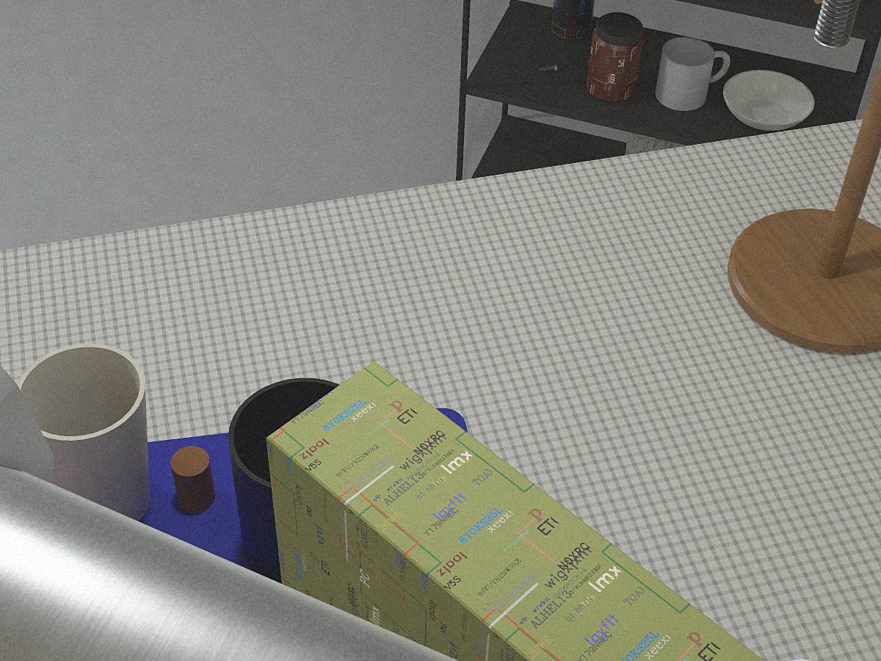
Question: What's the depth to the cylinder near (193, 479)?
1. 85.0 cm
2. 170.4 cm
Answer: 1. 85.0 cm

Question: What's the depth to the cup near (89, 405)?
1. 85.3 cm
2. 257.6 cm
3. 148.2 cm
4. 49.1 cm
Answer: 1. 85.3 cm

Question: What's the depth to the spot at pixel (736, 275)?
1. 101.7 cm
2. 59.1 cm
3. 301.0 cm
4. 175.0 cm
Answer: 1. 101.7 cm

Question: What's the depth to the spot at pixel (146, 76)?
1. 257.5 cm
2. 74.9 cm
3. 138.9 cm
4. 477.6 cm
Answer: 1. 257.5 cm

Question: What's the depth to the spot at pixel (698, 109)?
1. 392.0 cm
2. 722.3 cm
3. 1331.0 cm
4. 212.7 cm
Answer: 4. 212.7 cm

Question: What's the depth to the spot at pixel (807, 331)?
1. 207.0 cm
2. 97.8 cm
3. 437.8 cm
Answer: 2. 97.8 cm

